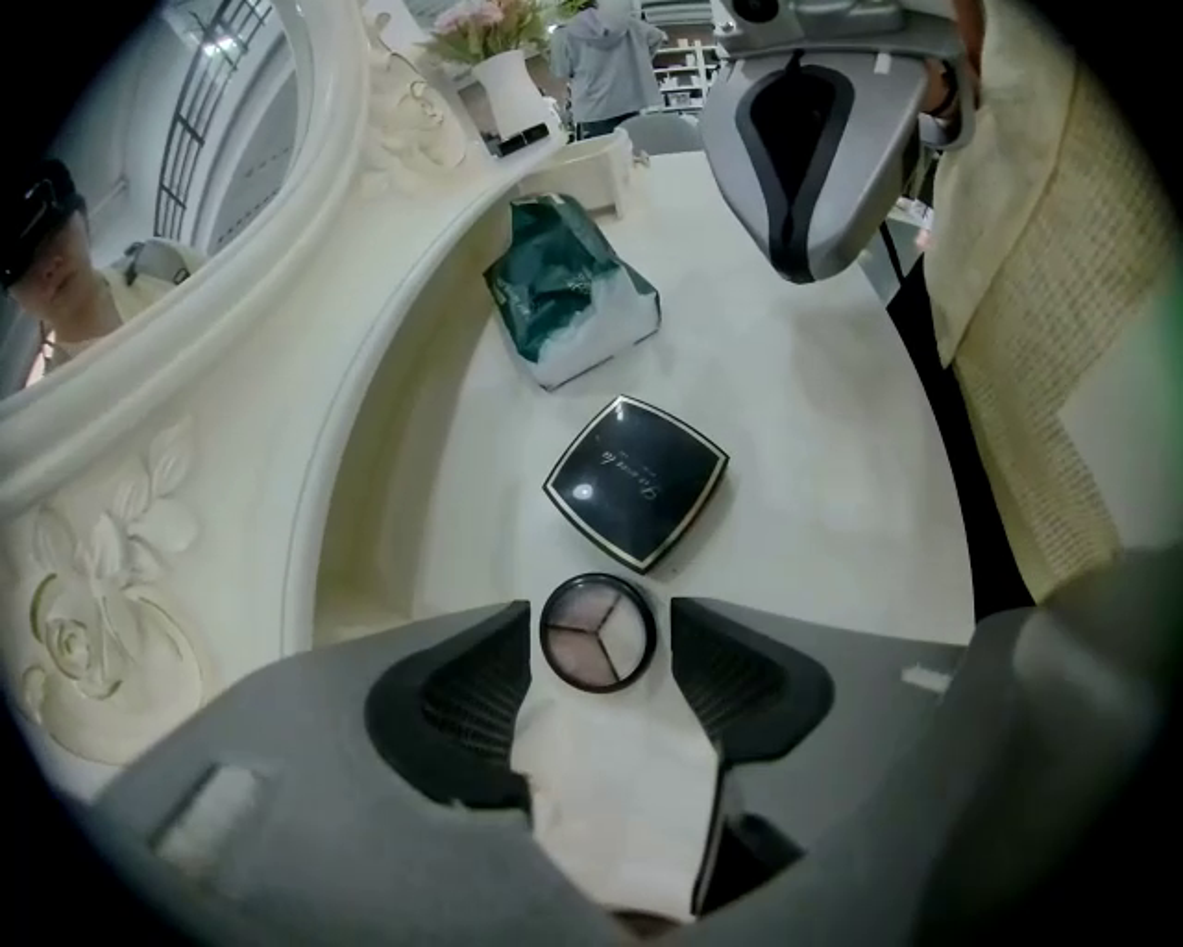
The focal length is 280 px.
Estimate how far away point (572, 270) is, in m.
0.140
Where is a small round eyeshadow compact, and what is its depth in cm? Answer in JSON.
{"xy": [596, 635], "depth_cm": 10.0}
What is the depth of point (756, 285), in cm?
16.3
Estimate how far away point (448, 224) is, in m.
0.137
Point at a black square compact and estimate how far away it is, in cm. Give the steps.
Position in the image: (633, 479)
Endpoints: (588, 539), (680, 420)
Apparent span = √((680 − 588)² + (539 − 420)²) = 150 px
True span ≈ 6.6 cm
Distance = focal length × true span / apparent span = 280 × 6.6 / 150 = 12.3 cm
